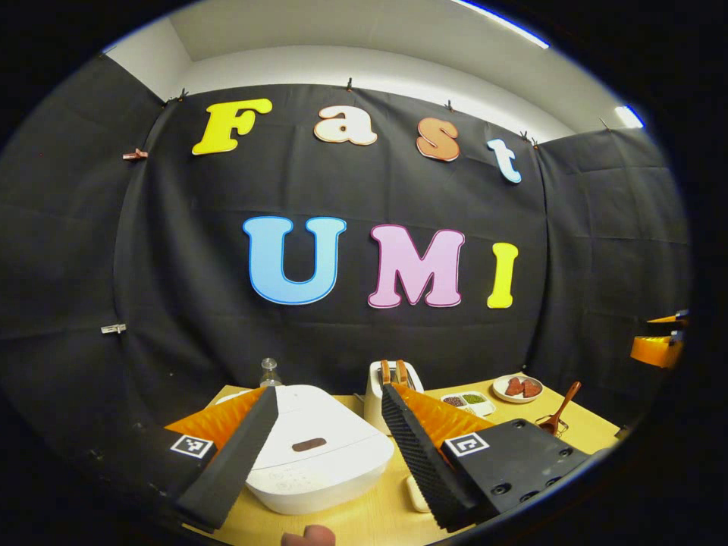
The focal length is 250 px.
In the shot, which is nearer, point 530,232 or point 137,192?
point 137,192

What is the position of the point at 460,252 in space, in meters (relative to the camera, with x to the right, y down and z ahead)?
(0.357, -0.084, 0.839)

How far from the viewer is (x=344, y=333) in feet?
2.538

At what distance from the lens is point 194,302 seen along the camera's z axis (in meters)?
0.642

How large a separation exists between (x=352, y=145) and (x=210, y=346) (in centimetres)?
95.7

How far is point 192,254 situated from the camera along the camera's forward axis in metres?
0.641

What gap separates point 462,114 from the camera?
86.0 cm

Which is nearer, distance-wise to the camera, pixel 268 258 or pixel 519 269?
pixel 268 258

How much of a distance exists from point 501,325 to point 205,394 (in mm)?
1218

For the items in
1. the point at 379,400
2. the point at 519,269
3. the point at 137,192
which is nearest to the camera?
the point at 379,400

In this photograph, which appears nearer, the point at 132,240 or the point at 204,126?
the point at 132,240

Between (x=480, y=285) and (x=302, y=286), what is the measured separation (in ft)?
2.145

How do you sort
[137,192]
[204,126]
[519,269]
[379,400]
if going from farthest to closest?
[519,269] → [204,126] → [137,192] → [379,400]

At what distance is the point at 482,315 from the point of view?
86.4 cm

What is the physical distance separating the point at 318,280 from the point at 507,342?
2.860 feet

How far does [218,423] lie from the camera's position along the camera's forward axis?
77mm

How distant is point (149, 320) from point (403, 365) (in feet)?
2.776

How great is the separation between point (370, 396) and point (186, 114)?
1338 mm

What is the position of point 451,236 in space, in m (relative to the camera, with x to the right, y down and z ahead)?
(0.320, -0.150, 0.831)

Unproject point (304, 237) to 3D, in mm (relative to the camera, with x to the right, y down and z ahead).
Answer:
(-187, -128, 744)

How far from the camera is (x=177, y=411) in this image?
1.899ft

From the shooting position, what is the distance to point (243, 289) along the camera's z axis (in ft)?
2.275

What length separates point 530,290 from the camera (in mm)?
920
